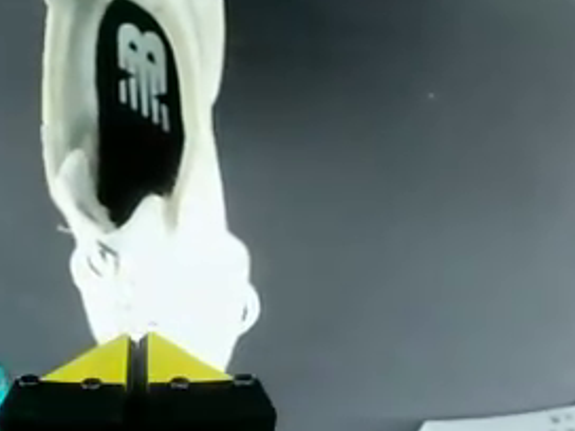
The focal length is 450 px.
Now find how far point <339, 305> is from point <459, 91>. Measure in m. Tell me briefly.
The vector from point <459, 91> to point <339, 305> has a length of 0.172 meters.
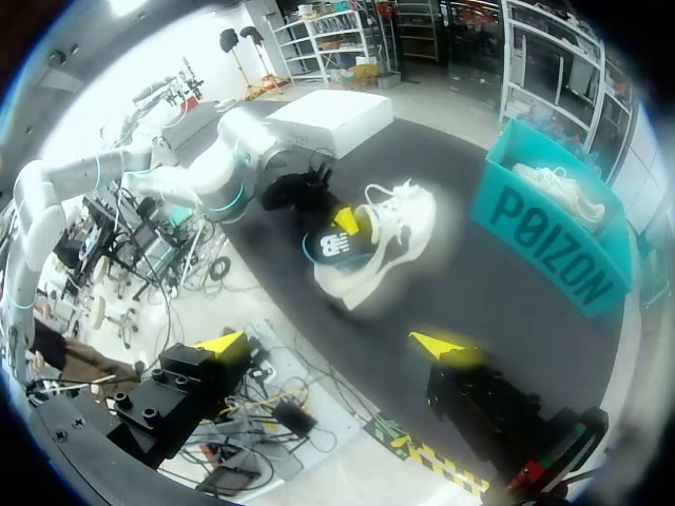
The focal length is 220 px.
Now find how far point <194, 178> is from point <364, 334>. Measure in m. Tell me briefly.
The vector from point <364, 334> to point <194, 178> has a length of 0.397 meters.
